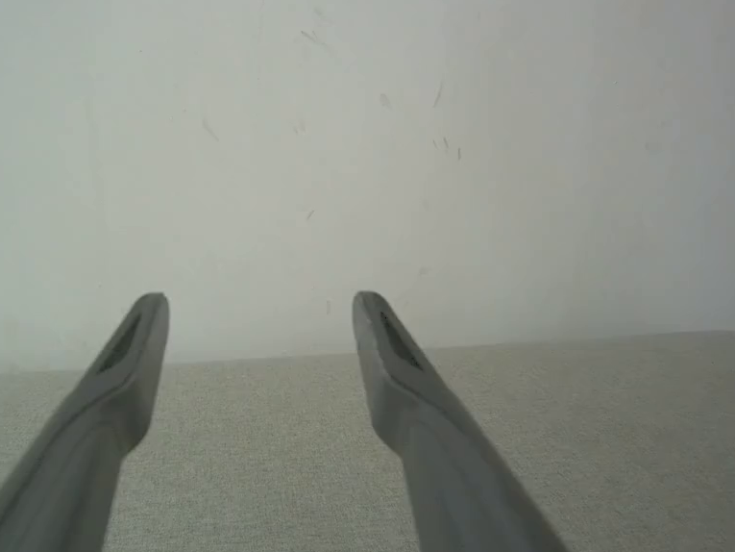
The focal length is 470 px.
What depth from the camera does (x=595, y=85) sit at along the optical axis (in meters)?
0.592

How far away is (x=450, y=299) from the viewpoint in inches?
26.40

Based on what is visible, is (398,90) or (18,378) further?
(398,90)

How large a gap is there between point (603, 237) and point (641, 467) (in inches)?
15.57

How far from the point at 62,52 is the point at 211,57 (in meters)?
0.152

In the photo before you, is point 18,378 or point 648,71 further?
point 648,71

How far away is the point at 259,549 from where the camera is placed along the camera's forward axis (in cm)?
27.4

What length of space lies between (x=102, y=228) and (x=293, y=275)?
238 mm

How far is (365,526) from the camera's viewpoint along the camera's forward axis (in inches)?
11.72

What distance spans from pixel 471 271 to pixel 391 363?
594 millimetres

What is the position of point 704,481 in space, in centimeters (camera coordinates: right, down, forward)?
(22.6, 13.8, 36.5)

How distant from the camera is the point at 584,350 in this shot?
0.532 metres

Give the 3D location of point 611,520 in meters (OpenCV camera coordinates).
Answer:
(0.146, 0.149, 0.324)

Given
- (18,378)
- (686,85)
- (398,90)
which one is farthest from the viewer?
(686,85)

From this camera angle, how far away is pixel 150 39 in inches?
17.08

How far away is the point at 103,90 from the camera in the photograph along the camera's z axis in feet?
1.443

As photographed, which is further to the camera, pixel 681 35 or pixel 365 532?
pixel 681 35

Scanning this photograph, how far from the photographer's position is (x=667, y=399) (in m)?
0.457

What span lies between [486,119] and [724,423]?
36.3 centimetres

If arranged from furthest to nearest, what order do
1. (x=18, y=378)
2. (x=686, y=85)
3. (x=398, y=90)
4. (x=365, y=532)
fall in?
1. (x=686, y=85)
2. (x=398, y=90)
3. (x=18, y=378)
4. (x=365, y=532)

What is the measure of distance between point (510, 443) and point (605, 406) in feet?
0.360

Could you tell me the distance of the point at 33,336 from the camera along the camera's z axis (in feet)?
1.748

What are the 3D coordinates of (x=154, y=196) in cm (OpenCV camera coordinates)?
(-24.3, -9.0, 50.3)
